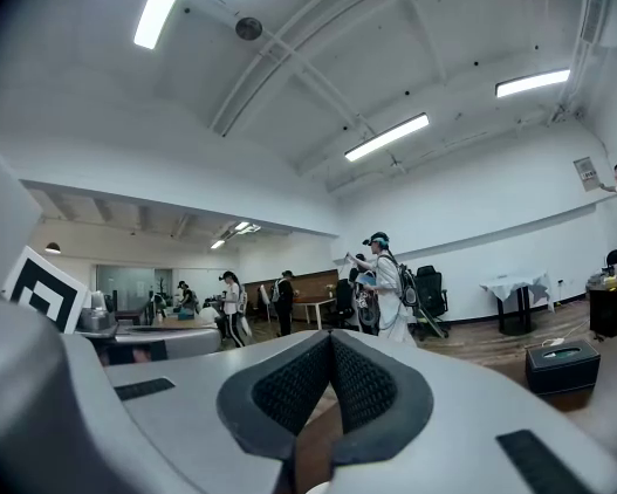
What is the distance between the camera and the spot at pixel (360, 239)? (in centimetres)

382.9 cm

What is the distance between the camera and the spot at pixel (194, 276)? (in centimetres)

621.3 cm

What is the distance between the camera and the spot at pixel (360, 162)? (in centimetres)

322.0 cm

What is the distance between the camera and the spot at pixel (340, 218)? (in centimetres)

417.8 cm

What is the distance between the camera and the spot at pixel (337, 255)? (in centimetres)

403.9 cm

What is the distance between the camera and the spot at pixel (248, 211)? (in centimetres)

252.6 cm

